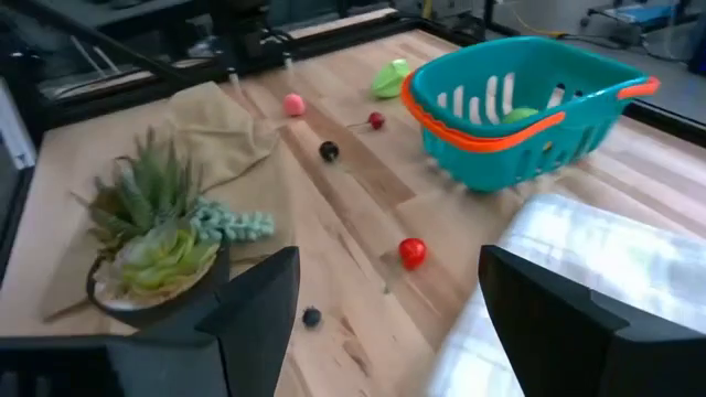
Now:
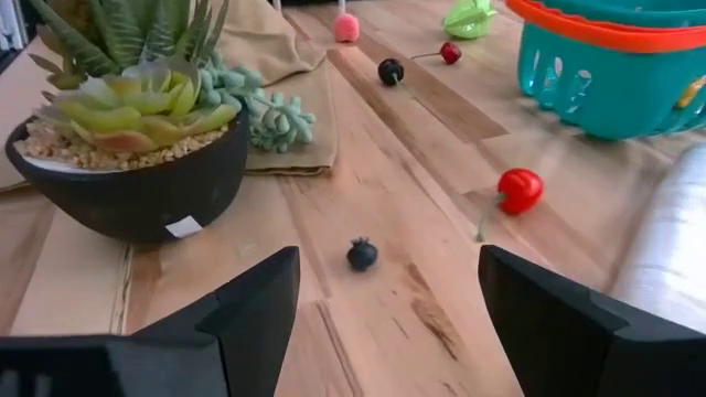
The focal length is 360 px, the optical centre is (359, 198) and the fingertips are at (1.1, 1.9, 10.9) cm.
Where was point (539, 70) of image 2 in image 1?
[432, 144]
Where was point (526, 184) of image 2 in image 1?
[414, 250]
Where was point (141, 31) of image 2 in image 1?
[153, 207]
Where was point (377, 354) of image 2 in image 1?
[324, 380]
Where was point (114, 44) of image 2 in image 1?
[137, 217]
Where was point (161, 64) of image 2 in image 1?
[169, 227]
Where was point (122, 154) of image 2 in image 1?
[159, 296]
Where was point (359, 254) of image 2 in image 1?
[309, 317]
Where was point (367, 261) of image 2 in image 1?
[315, 320]
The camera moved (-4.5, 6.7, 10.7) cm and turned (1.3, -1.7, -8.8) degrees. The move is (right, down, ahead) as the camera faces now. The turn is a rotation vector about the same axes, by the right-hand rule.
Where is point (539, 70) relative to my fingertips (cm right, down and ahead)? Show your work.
Match in image 1: (432, 144)
Lens distortion: small
Without the rotation = (432, 144) rotated by (-1.3, 1.7, 8.8) degrees = (450, 165)
Disparity in y = 165 - 70 = 95 px
Pixels from centre = 165 - 198 = -33 px
Depth = (focal length × move down - pixels from centre × move ahead) / disparity = (360 × 6.7 - (-33) × 10.7) / 95 = (2412 - (-353.1)) / 95 = 2765.1 / 95 = 29.1 cm
Right of the camera ≈ 14.7 cm
Down from the camera ≈ -10.5 cm
From the fingertips = (right, down, depth) - fingertips = (14.7, -10.5, 29.1) - (1.1, 1.9, 10.9) = (13.6, -12.4, 18.2) cm
Between the fingers? no
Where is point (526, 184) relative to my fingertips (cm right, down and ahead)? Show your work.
Match in image 1: (414, 250)
Lens distortion: small
Without the rotation = (414, 250) rotated by (-1.3, 1.7, 8.8) degrees = (416, 267)
Disparity in x = 416 - 526 = -110 px
Pixels from centre = 416 - 359 = 57 px
Depth = (focal length × move right - pixels from centre × move ahead) / disparity = (360 × (-4.5) - 57 × 10.7) / (-110) = (-1620 - 609.9) / (-110) = -2229.9 / (-110) = 20.3 cm
Right of the camera = (x - centre x) × depth / focal length = (526 - 359) × 20.3 / 360 = 9.4 cm
Down from the camera = (y - centre y) × depth / focal length = (184 - 198) × 20.3 / 360 = -0.8 cm
From the fingertips = (right, down, depth) - fingertips = (9.4, -0.8, 20.3) - (1.1, 1.9, 10.9) = (8.3, -2.7, 9.4) cm
Between the fingers? no
